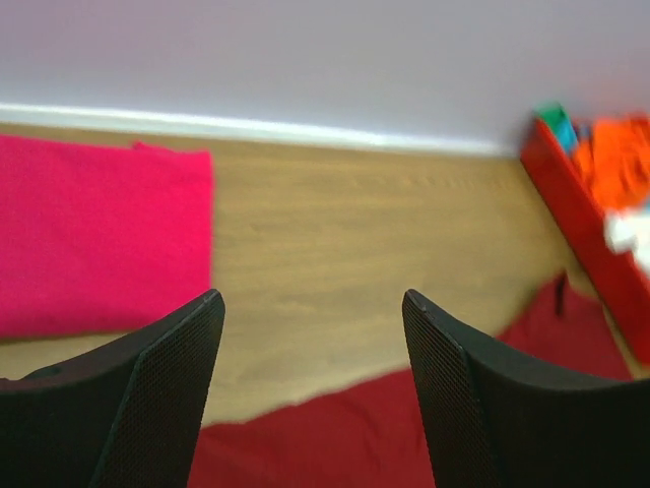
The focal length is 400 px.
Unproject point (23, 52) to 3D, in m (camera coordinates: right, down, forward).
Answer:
(-0.316, -0.204, 0.409)

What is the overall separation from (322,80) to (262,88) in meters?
0.08

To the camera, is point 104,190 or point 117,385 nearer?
point 117,385

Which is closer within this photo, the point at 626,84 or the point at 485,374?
the point at 485,374

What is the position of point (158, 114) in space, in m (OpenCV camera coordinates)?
(-0.217, -0.173, 0.508)

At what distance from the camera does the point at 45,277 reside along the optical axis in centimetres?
33.6

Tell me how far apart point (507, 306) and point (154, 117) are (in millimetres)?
527

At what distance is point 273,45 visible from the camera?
46.4 centimetres

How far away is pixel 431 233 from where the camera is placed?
0.56m

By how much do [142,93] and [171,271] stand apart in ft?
0.81

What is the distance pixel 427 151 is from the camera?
0.65m

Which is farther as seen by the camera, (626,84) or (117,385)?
(626,84)

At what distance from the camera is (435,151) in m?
0.66

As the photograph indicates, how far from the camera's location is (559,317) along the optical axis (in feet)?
1.83

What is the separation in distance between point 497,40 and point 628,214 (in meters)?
0.39

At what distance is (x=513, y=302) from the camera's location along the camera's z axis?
0.55 metres

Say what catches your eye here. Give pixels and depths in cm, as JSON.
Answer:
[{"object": "tray", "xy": [569, 214], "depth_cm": 64.1}, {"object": "dark red t-shirt", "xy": [335, 437], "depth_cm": 37.8}]

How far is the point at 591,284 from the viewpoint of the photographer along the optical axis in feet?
2.03
